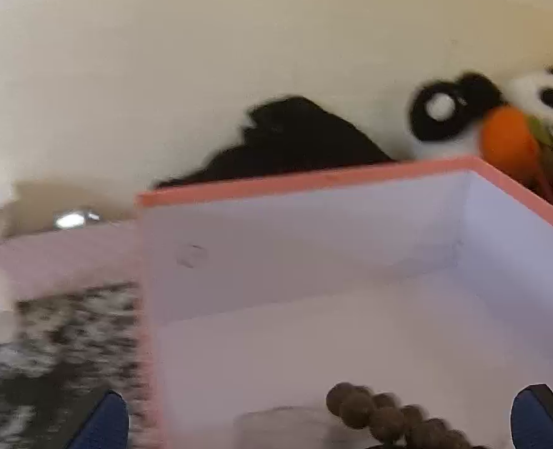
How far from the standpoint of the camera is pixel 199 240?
0.339 m

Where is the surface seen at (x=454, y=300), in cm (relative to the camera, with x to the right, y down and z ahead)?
(17.6, 7.5, 38.8)

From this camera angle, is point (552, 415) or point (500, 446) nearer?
point (552, 415)

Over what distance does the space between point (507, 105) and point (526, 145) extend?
100 millimetres

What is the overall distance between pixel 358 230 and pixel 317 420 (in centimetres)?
17.5

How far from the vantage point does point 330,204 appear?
0.355 m

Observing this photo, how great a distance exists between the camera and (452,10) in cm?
59.2

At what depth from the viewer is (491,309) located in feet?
1.223

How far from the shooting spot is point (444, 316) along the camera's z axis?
1.211 feet

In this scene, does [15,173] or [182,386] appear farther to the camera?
[15,173]

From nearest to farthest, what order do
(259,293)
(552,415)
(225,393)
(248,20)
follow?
(552,415), (225,393), (259,293), (248,20)

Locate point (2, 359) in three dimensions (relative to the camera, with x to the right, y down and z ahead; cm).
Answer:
(-26.6, 12.2, 32.8)

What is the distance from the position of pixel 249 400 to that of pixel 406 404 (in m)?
0.118

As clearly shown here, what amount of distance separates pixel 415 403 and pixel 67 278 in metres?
0.386

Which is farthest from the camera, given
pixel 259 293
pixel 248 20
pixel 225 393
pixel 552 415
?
pixel 248 20

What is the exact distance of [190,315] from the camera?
0.375 meters

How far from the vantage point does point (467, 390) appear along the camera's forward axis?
28.9cm

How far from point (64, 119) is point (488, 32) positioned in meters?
0.709

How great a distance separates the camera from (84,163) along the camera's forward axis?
60.9 centimetres

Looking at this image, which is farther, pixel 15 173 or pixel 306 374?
pixel 15 173

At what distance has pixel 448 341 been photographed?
0.338m

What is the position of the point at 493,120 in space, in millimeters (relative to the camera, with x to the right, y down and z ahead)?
(284, -143, 497)

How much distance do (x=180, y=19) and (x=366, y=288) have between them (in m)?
0.444
